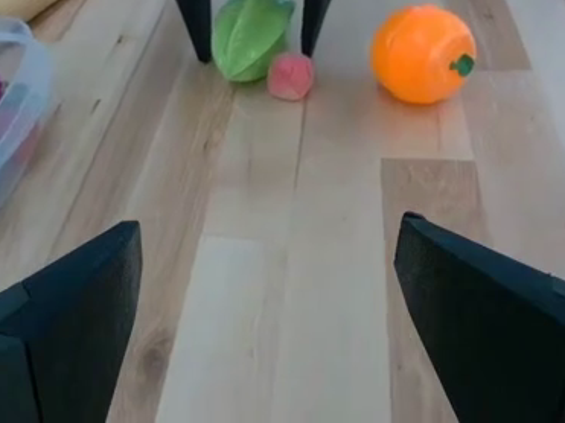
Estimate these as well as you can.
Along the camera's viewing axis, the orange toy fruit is 265 mm out.
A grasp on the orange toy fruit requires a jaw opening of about 55 mm.
